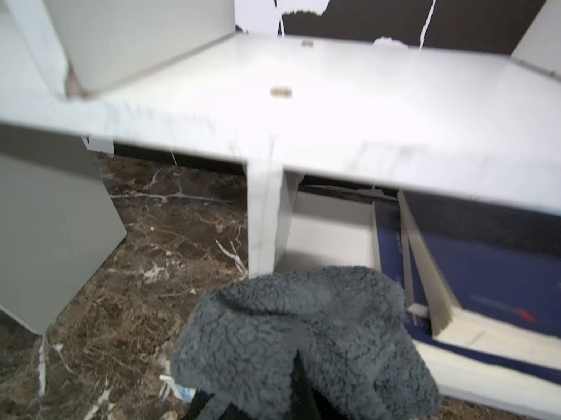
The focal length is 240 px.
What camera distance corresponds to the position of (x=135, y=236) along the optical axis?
0.367 m

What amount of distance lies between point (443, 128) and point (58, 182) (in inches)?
12.99

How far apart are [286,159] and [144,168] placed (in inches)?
20.84

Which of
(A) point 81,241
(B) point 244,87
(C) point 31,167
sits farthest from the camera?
(A) point 81,241

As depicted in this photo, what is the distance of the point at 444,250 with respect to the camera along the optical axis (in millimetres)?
177

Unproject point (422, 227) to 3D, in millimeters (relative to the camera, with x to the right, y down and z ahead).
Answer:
(112, 14, 197)

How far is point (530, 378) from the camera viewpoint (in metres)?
0.137

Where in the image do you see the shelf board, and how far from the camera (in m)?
(375,108), 0.090 m

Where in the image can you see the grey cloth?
[301, 330]

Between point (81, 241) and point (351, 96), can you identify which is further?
point (81, 241)

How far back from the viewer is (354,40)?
14.10 inches

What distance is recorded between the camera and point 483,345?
14.3 centimetres

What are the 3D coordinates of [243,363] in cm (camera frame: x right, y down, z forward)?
(-1.0, 3.9, 6.4)

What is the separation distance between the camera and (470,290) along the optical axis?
15.2 centimetres

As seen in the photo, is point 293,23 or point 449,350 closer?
point 449,350

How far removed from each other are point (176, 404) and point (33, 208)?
0.735 feet

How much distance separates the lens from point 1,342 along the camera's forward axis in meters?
0.244

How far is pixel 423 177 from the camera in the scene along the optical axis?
74mm
